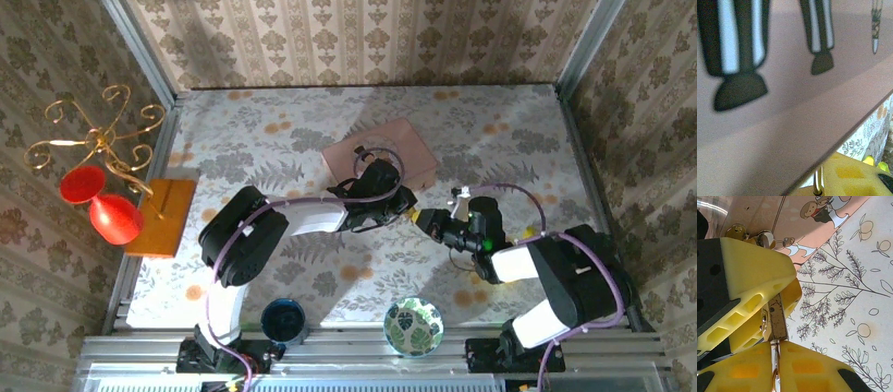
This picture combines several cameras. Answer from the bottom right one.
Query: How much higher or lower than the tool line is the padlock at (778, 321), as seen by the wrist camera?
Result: 0.5 in up
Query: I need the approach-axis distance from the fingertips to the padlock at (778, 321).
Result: about 0.2 in
